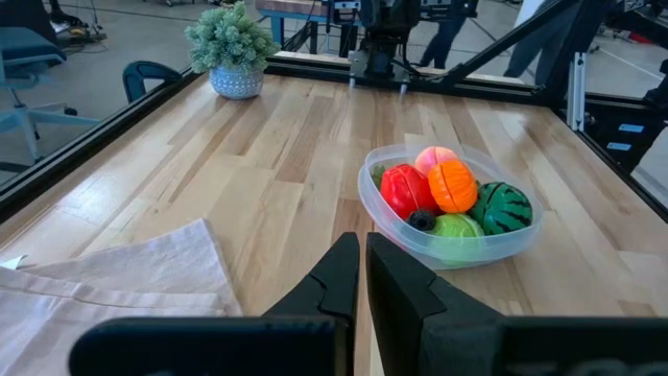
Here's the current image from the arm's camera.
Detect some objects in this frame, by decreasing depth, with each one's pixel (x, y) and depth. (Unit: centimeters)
blue office chair: [25, 54], 162.0 cm
potted plant: [230, 45], 54.4 cm
toy peach: [430, 157], 36.2 cm
red toy bell pepper: [404, 188], 34.0 cm
orange toy pumpkin: [453, 186], 32.3 cm
toy watermelon: [500, 207], 31.2 cm
clear plastic bowl: [434, 252], 29.4 cm
green toy cabbage: [459, 237], 28.9 cm
white cloth: [44, 309], 24.3 cm

